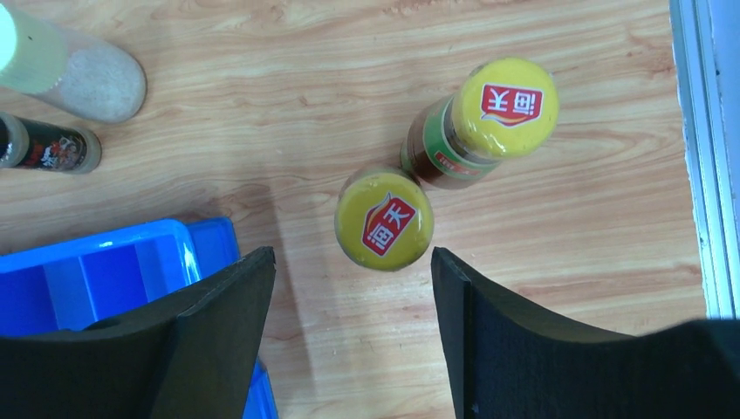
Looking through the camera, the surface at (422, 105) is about 12.1 inches away.
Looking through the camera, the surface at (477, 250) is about 12.2 inches away.
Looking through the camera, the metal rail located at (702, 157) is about 12.7 inches away.
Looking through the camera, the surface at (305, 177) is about 12.3 inches away.
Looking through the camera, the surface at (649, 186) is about 11.9 inches away.
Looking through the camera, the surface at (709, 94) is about 12.8 inches away.
